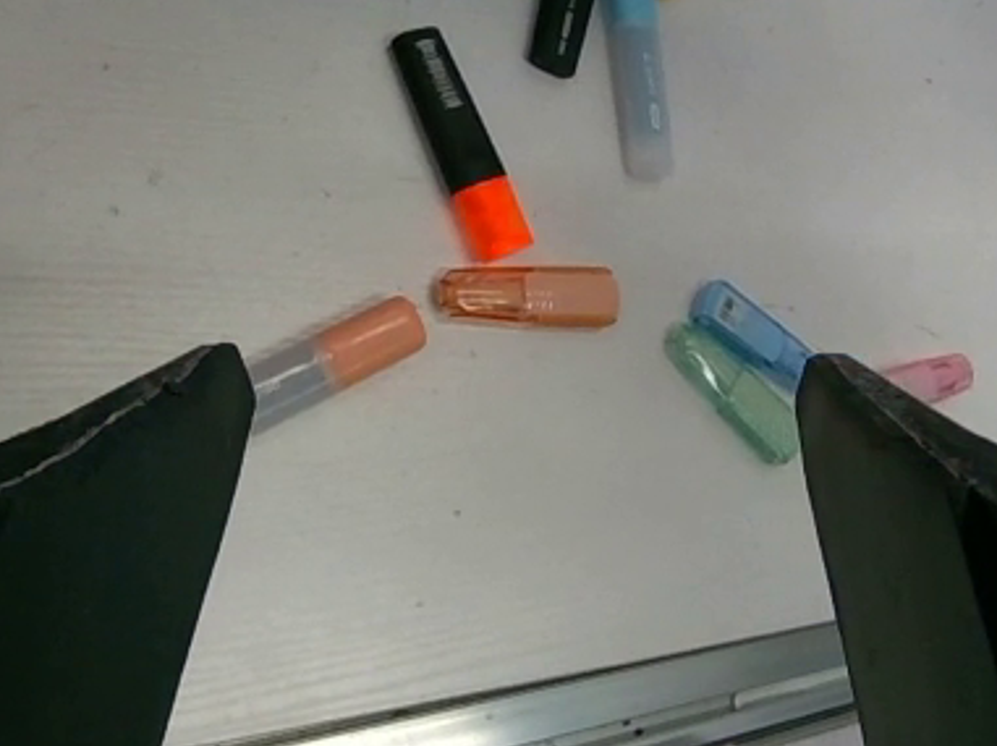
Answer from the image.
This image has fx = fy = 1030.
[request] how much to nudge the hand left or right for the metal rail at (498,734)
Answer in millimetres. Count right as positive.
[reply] -18
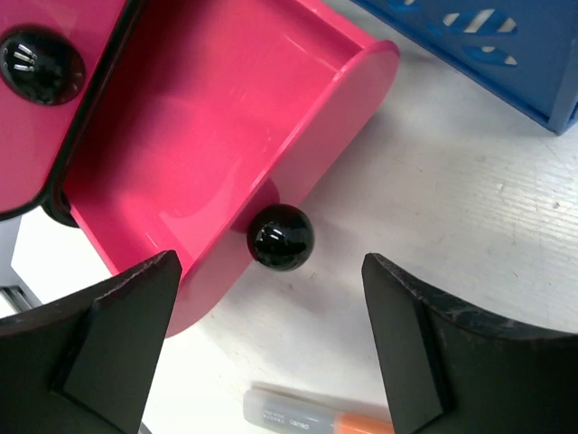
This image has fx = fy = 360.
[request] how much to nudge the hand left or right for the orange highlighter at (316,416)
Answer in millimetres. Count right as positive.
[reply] 27
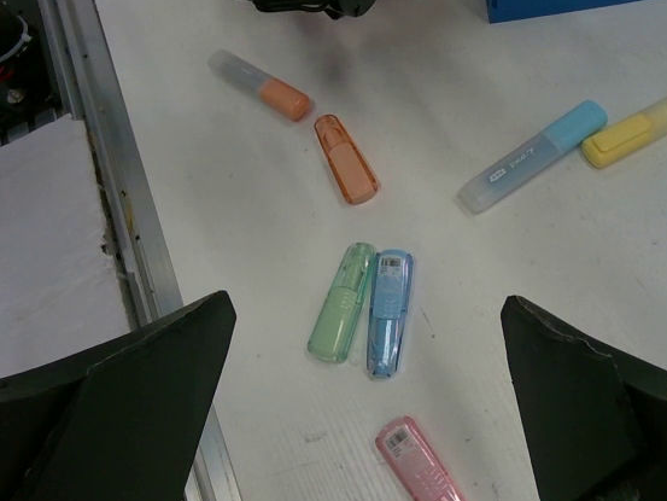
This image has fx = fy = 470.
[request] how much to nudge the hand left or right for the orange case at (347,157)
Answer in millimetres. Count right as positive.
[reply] -24
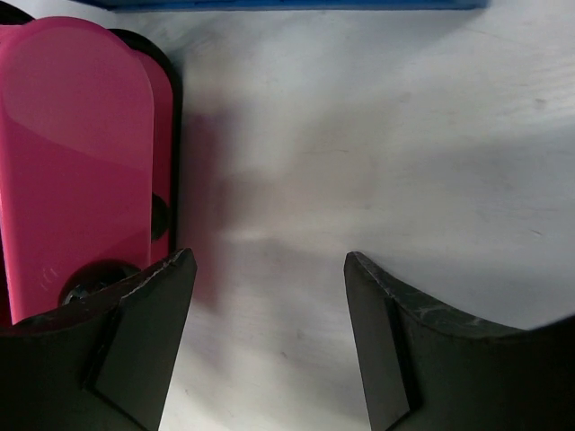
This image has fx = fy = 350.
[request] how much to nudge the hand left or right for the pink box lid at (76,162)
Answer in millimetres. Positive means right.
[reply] -75
